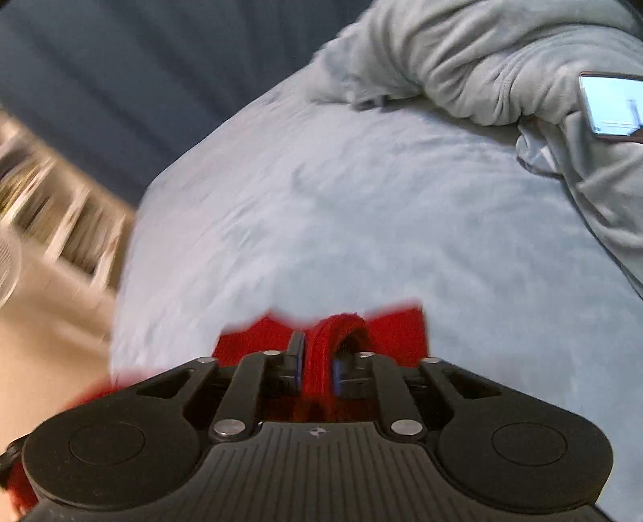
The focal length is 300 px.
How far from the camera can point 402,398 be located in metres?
0.069

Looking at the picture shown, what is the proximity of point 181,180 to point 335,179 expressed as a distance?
69.9 centimetres

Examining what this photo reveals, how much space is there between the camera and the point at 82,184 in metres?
1.011

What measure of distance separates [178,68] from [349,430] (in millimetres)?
1227

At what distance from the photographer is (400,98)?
1.887 feet

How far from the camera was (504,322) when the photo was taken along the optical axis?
0.279 m

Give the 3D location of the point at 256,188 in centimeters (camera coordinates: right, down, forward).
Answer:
(-14.3, -19.1, 66.3)

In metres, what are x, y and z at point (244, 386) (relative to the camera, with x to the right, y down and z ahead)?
(-0.020, 0.031, 0.074)

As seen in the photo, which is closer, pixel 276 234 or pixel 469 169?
pixel 469 169

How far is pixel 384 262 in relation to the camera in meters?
0.397

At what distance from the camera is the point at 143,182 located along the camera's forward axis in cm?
113.3

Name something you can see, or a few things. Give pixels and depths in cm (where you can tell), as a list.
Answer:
- phone (610, 104)
- red knit sweater (394, 329)
- crumpled grey blanket (482, 59): 28.7 cm
- light blue bed (362, 221): 45.2 cm

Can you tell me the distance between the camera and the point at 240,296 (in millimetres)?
508

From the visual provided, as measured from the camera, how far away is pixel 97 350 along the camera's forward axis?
0.847 meters

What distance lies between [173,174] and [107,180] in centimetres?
36.3

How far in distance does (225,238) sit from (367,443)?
24.44 inches

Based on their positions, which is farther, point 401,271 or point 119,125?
point 119,125

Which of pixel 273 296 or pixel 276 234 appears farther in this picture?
pixel 276 234
